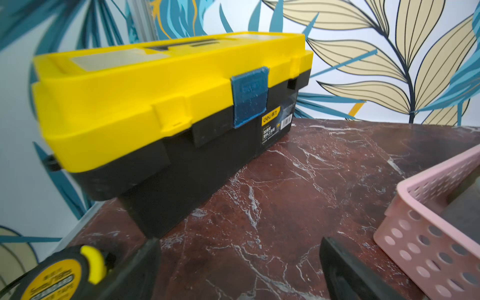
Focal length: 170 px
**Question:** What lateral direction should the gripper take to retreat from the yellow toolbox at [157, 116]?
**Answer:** Right.

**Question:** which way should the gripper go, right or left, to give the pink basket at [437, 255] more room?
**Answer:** Left.

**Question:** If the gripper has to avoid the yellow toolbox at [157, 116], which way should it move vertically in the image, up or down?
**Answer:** Down.

